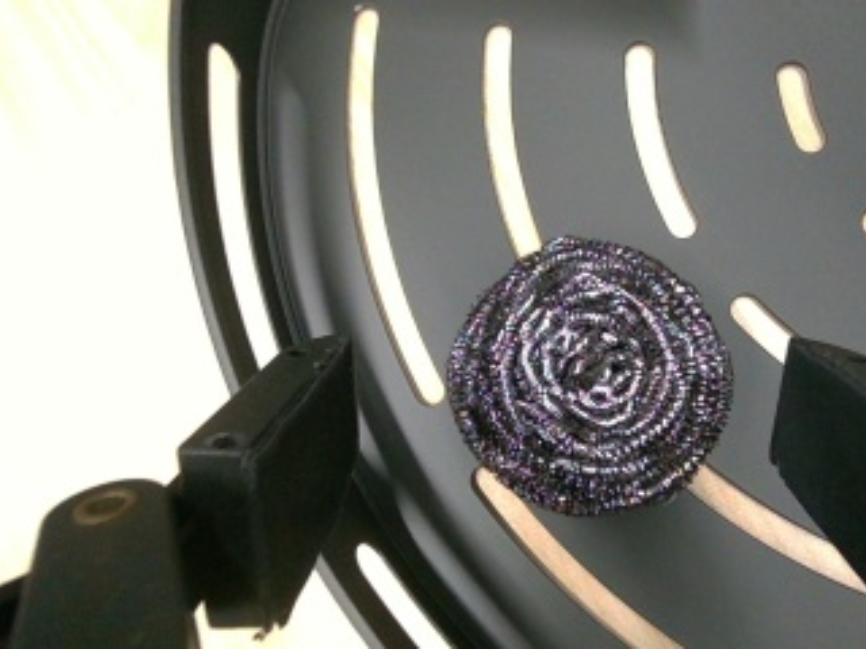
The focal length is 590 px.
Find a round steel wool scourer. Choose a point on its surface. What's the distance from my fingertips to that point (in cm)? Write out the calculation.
Where the fingertips would meet: pixel (554, 358), depth ~ 11.2 cm
Round steel wool scourer: pixel (591, 363), depth ~ 11.8 cm
Ahead = object depth - fingertip depth = 11.8 - 11.2 = 0.6 cm
Right of the fingertips ~ 0.8 cm
Down from the fingertips ~ 0.1 cm
Distance = sqrt(ahead**2 + right**2 + down**2) = sqrt(0.6**2 + 0.8**2 + 0.1**2) = 1.0 cm
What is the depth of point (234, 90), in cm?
16.2
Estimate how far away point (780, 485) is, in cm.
14.9
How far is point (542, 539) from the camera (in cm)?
15.5
